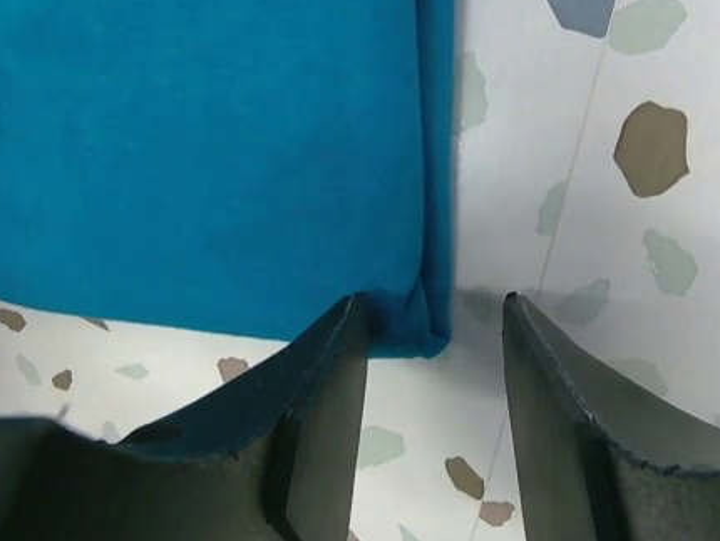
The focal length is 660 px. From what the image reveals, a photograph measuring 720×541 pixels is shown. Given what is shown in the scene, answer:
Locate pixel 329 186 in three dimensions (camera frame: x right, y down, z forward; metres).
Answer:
(-0.007, -0.019, 0.150)

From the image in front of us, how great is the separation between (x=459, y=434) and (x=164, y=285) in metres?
0.086

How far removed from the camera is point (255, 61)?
14.6 centimetres

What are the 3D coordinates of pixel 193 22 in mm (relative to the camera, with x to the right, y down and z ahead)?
(-37, -55, 149)

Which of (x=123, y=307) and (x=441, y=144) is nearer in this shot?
(x=441, y=144)

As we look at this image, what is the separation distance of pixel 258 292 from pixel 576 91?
0.091m

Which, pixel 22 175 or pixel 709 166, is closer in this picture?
pixel 709 166

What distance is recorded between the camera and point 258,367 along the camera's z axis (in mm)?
104

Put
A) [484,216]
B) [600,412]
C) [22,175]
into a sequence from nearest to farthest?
1. [600,412]
2. [484,216]
3. [22,175]

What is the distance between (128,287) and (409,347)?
8.1cm

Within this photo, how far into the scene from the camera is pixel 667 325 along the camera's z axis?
0.136m

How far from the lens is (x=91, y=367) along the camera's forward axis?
213 mm

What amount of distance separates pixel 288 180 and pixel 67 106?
0.062 metres

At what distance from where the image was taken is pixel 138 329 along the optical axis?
19.9 cm

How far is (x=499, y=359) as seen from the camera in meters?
0.156

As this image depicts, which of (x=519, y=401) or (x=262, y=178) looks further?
(x=262, y=178)

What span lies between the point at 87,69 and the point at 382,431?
4.60 inches

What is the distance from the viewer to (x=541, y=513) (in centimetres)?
9.9

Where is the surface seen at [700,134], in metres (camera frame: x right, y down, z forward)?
(0.066, -0.026, 0.119)

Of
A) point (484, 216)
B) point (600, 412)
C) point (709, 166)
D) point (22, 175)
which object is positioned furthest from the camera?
point (22, 175)

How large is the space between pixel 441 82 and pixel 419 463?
0.100 metres

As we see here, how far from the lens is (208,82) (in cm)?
15.3

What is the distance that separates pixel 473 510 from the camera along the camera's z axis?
0.177 m
